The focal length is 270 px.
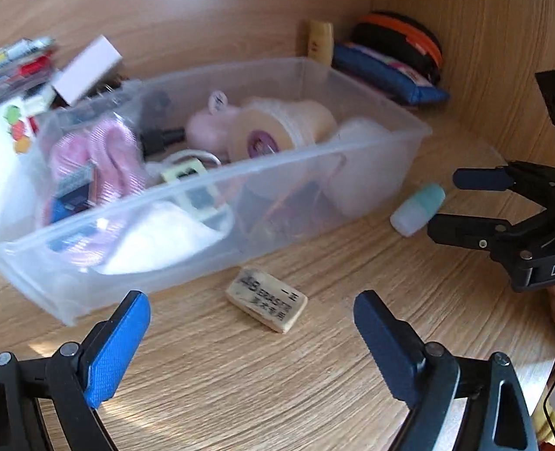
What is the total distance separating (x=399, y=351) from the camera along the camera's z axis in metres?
0.071

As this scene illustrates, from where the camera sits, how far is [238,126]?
0.177 metres

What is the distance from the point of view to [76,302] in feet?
0.386

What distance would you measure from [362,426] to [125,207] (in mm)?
150

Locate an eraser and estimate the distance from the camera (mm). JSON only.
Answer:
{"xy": [267, 300], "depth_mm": 138}

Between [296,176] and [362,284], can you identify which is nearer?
[296,176]

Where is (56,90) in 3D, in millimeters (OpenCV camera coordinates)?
(-211, -132, 168)

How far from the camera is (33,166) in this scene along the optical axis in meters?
0.114

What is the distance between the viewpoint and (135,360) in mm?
117

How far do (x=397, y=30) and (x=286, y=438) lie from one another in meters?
0.462

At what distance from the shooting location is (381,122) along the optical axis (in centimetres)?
18.4

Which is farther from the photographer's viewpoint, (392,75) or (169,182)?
(392,75)

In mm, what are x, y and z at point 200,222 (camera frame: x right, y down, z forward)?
(-36, -1, 120)

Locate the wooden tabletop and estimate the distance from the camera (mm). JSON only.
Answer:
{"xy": [253, 408], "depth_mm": 108}

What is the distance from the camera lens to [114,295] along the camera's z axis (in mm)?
130

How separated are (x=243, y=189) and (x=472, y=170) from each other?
0.663ft

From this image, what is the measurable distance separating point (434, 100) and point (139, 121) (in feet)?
1.209

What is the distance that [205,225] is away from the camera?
123 millimetres

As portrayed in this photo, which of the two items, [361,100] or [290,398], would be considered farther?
[361,100]
